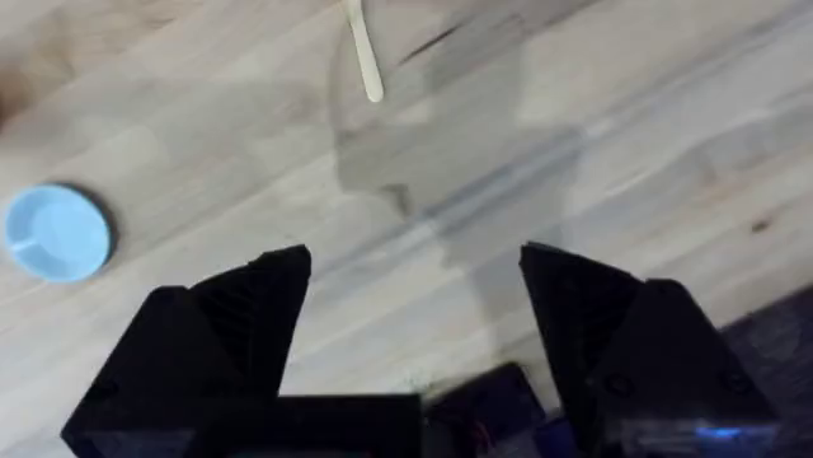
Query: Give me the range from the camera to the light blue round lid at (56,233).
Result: Approximately 373 millimeters.
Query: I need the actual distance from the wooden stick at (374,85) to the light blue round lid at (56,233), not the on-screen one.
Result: About 281 millimeters, straight-line.
